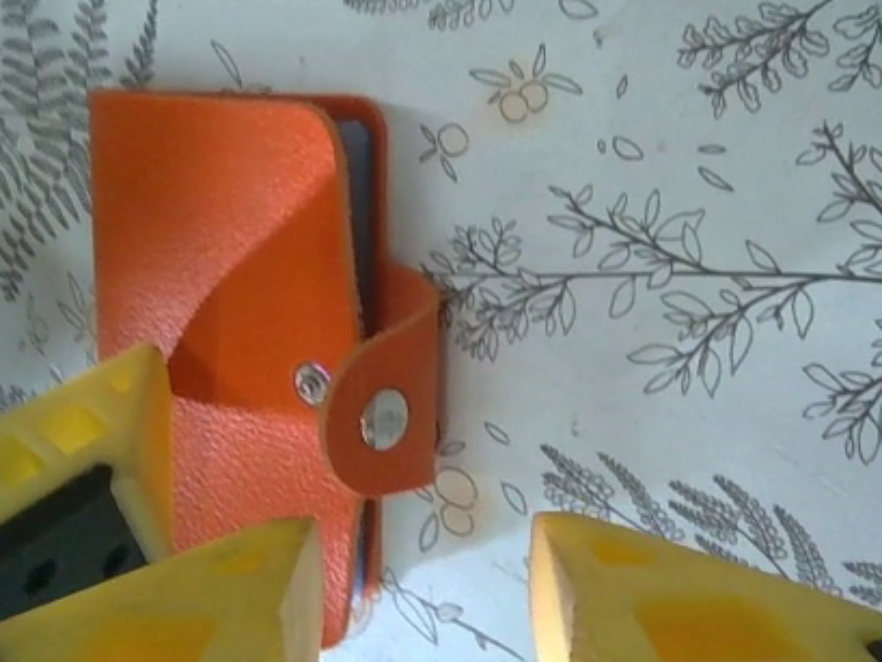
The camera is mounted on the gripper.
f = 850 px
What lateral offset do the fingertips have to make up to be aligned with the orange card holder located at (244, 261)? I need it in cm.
Looks like 3.2 centimetres left.

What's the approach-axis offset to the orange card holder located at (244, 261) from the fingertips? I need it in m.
0.068 metres forward.

